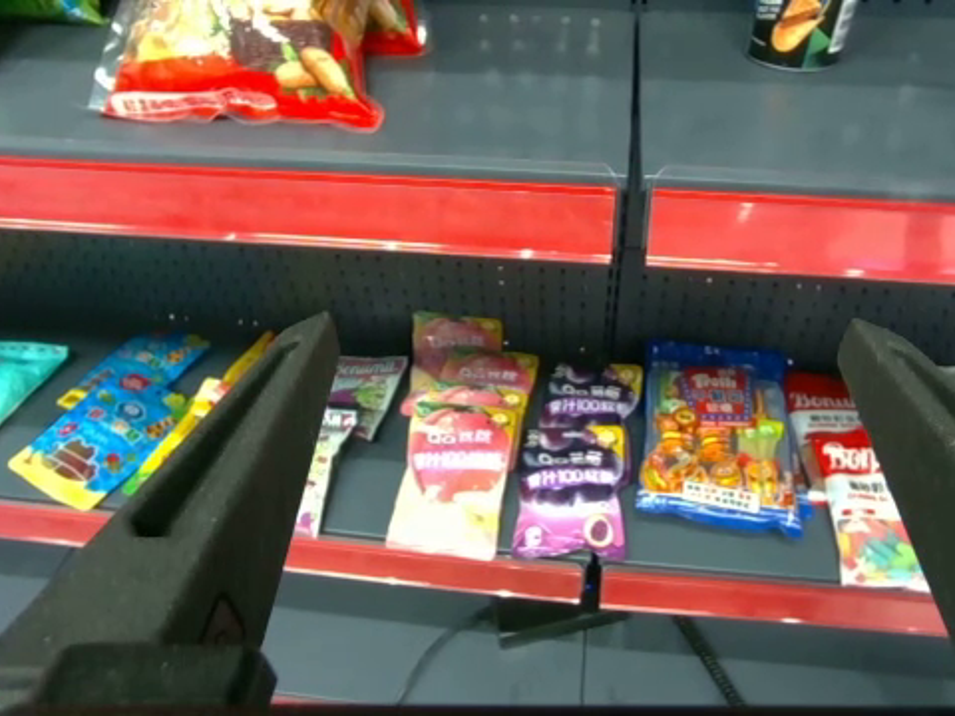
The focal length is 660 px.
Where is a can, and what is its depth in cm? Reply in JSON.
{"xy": [786, 32], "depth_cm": 43.9}
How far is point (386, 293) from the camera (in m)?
0.799
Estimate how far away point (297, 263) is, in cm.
78.5
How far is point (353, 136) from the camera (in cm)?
37.7
